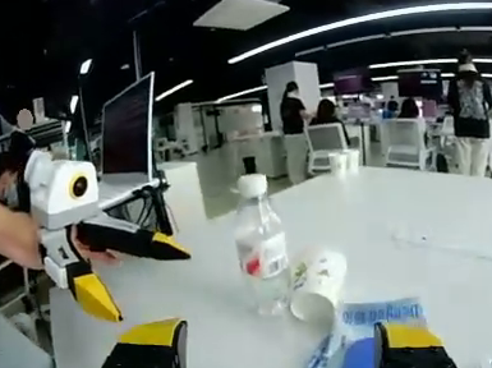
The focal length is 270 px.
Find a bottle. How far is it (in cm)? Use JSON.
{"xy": [260, 234], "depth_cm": 29.4}
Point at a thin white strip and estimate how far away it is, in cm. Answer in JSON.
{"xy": [339, 23], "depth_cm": 357.9}
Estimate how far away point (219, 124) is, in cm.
545.8
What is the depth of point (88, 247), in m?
0.256
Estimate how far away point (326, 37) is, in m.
4.636
